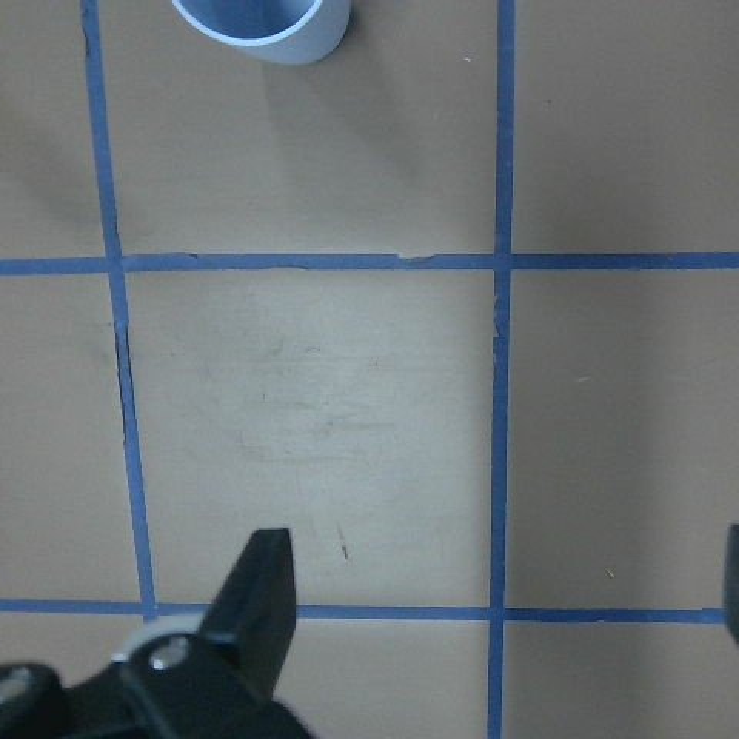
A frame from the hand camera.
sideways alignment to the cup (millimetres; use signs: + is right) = -129
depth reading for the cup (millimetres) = 394
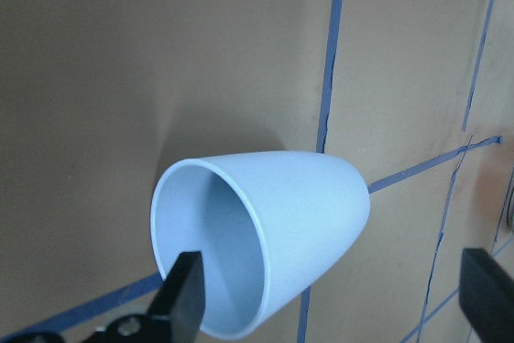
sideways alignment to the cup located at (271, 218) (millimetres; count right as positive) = -23
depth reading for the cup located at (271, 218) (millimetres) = 166
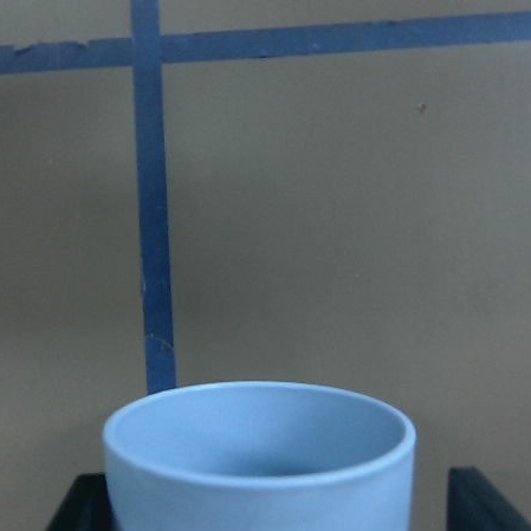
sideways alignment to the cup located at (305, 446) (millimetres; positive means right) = 10
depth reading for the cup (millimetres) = 169
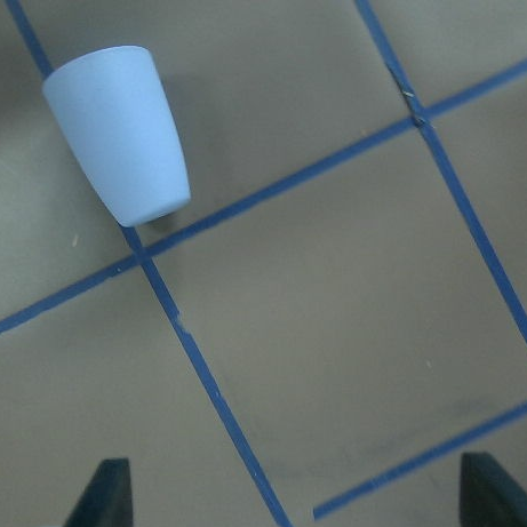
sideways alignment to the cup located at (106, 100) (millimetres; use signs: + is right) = -107
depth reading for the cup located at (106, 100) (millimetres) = 338
